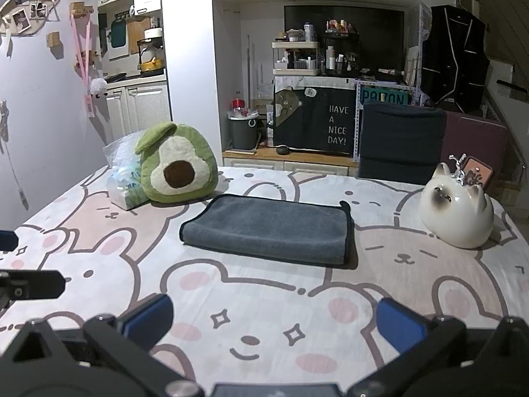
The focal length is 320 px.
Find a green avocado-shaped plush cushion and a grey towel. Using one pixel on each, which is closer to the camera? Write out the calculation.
Green avocado-shaped plush cushion: at (178, 159), depth ≈ 65.2 cm
Grey towel: at (251, 226), depth ≈ 57.2 cm
Depths: 57.2 < 65.2
Closer to the camera: grey towel
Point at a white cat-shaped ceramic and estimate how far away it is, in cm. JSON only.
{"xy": [458, 212], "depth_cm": 49.6}
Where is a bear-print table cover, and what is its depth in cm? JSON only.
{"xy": [251, 320], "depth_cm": 40.4}
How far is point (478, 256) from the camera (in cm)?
49.3
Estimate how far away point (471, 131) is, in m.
1.615
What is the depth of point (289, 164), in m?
2.323
